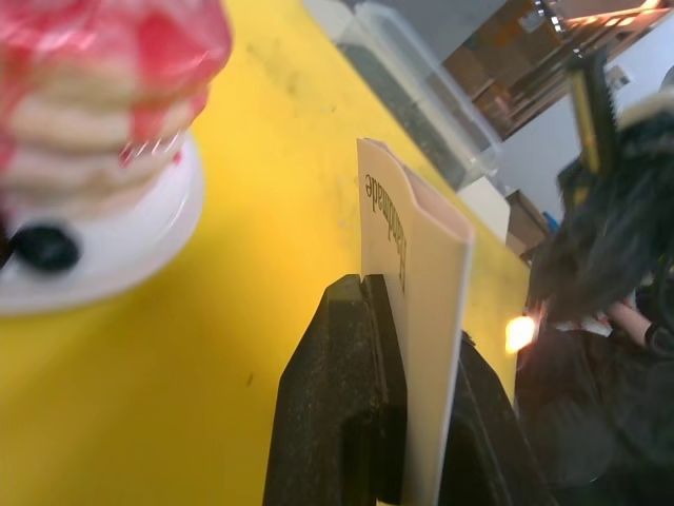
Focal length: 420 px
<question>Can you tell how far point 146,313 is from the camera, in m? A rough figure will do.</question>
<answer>The depth is 0.13 m.</answer>
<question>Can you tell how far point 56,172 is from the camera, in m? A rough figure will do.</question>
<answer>The depth is 0.10 m.</answer>
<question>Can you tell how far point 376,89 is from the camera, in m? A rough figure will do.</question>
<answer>The depth is 0.41 m.</answer>
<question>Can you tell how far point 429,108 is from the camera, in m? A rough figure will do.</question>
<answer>The depth is 0.40 m.</answer>
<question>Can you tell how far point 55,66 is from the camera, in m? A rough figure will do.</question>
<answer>The depth is 0.08 m.</answer>
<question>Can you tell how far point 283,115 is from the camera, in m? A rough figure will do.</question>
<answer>The depth is 0.25 m.</answer>
